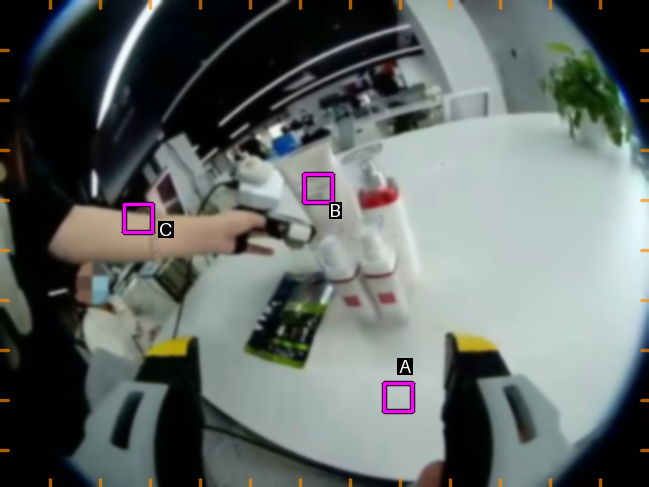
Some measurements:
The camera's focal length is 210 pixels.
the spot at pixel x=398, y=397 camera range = 14.6 cm.
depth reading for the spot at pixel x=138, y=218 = 21.5 cm.
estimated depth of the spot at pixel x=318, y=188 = 20.1 cm.
